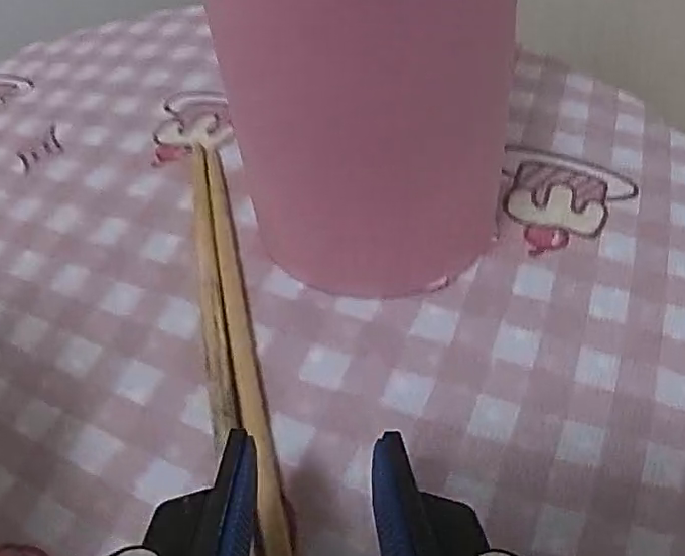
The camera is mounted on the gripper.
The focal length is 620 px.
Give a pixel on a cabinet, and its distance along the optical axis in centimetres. I can't spot any cabinet.
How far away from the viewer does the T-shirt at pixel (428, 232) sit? I'd need a view that shows the T-shirt, and this one doesn't.
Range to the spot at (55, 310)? 19.0 cm
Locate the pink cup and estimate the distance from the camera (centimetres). (360, 93), 13.0 cm
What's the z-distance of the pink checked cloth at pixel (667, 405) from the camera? 15.1 cm
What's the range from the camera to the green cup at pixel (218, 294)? I can't spot any green cup.
